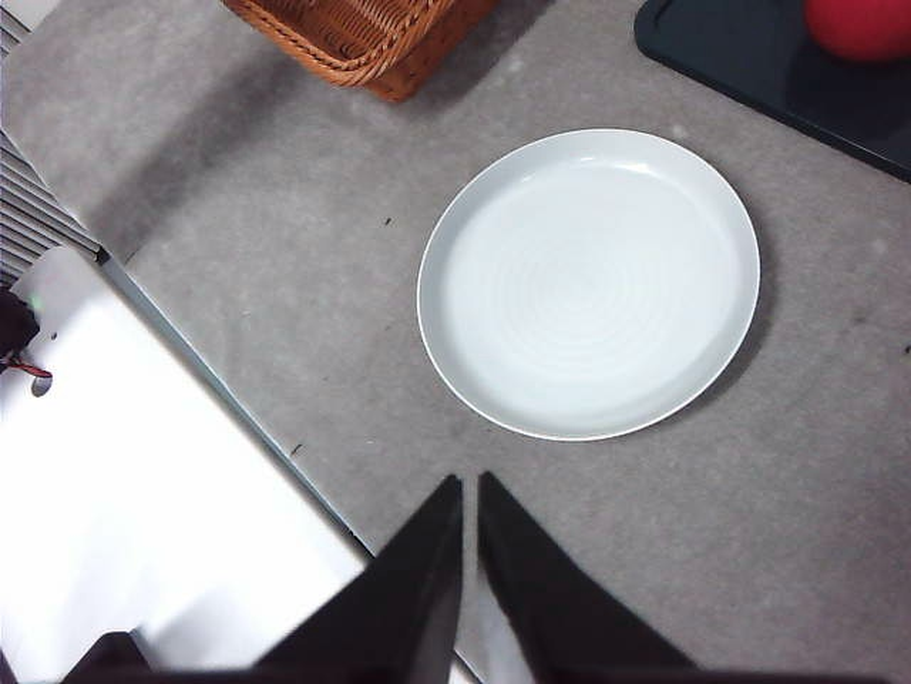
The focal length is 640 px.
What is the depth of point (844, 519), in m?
0.290
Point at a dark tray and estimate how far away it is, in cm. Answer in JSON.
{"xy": [750, 50], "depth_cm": 37.9}
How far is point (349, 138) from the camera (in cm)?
46.2
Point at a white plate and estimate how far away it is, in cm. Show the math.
Location: (590, 277)
Endpoints: (419, 285), (757, 285)
Span in the image = 757 - 419 = 338 px
Physical span ≈ 18.4 cm
Depth = focal length * physical span / span in the image = 640 * 18.4 / 338 = 34.8 cm
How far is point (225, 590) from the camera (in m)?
0.373
